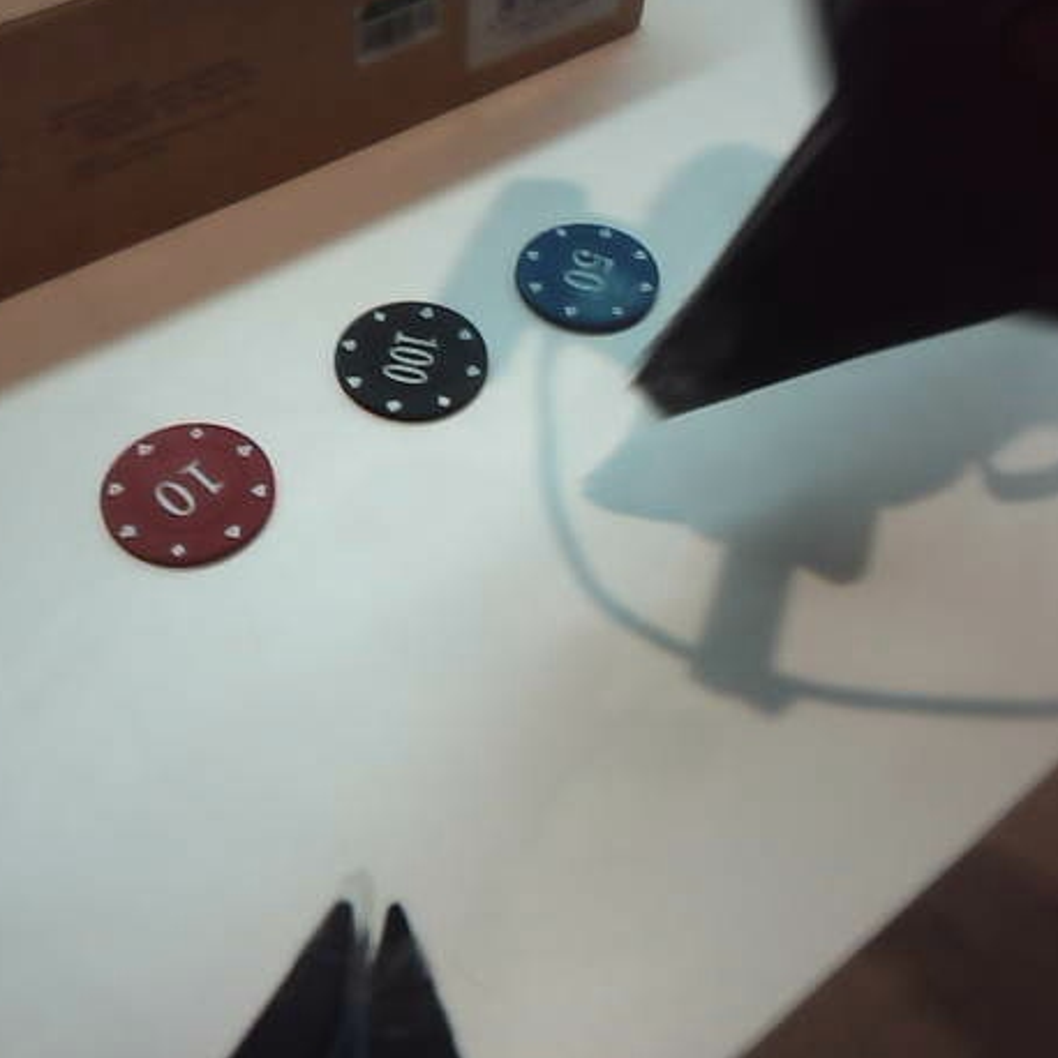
Q1. Looking at the picture, what's the actual width of the black chip?
A1. 1.5 in

Q2. The black chip is how far from the camera?
A2. 10.3 in

